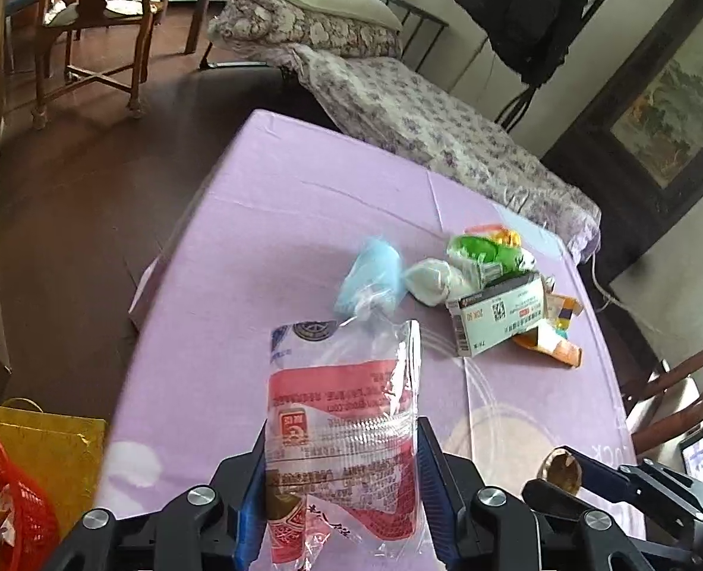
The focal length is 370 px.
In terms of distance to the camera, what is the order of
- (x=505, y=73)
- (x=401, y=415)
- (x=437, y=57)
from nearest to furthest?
(x=401, y=415) < (x=505, y=73) < (x=437, y=57)

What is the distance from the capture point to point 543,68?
117.3 cm

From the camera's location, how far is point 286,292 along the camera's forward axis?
0.25m

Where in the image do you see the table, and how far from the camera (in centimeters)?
[287,240], 27.8 centimeters

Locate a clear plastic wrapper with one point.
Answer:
[344, 406]

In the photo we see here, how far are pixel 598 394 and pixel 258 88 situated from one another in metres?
1.79

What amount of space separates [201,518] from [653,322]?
1.89 meters

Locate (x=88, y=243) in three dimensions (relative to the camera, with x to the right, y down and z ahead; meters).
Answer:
(-0.662, -0.130, 0.752)

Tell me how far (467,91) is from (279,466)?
196.3cm

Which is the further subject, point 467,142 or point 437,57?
point 437,57

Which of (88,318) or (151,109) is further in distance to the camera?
(151,109)

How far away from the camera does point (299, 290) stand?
0.25m

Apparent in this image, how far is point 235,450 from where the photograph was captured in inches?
6.66

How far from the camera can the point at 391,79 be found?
139.7cm

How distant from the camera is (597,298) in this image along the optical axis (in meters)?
1.00

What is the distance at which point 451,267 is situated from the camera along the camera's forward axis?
29.4cm

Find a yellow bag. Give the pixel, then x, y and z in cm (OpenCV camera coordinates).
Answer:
[69,454], at (-39.1, 21.5, 35.0)

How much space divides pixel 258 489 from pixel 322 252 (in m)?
0.23

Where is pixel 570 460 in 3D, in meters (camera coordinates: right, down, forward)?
(0.127, 0.096, 0.164)

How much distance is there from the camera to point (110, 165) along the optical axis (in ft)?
3.06
